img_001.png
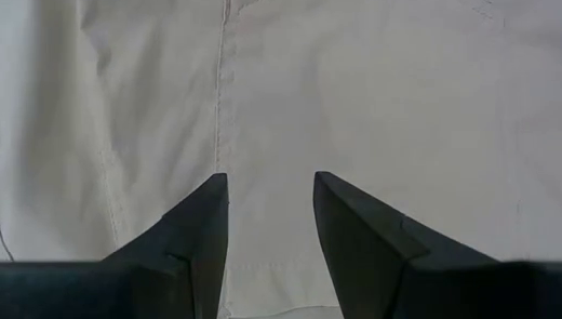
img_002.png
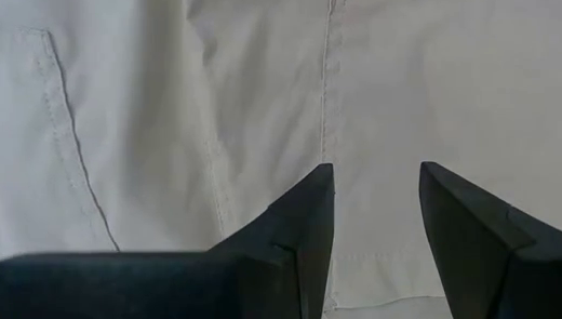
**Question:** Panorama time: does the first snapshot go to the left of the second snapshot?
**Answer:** no

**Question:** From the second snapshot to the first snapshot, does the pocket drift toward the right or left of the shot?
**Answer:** left

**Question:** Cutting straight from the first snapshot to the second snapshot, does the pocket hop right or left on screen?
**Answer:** right

